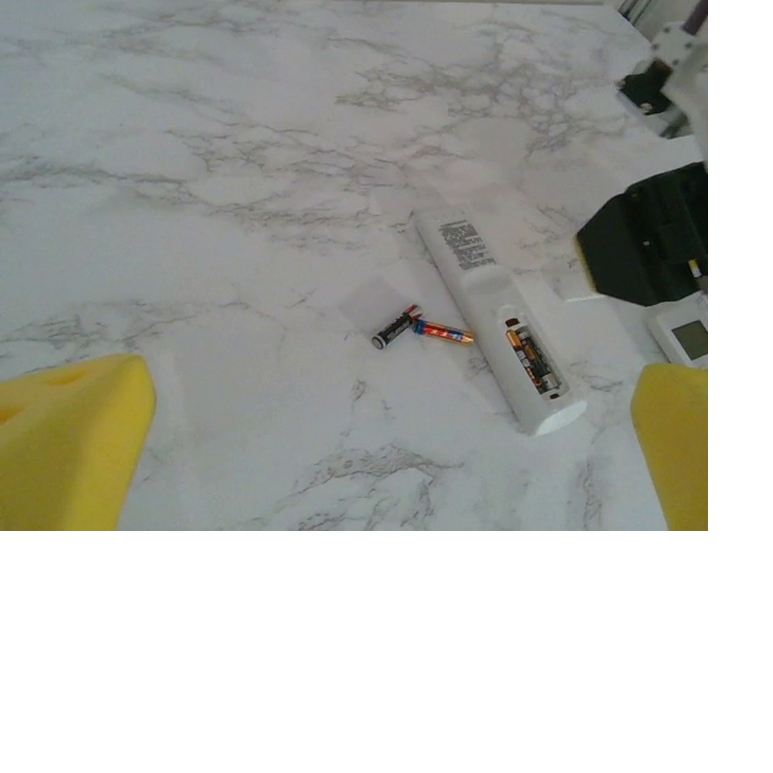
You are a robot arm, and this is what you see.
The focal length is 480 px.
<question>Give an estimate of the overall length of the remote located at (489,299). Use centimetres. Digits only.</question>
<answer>17.6</answer>
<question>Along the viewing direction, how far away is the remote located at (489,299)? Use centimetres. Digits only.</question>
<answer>34.6</answer>
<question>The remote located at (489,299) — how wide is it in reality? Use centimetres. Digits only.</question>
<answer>4.6</answer>
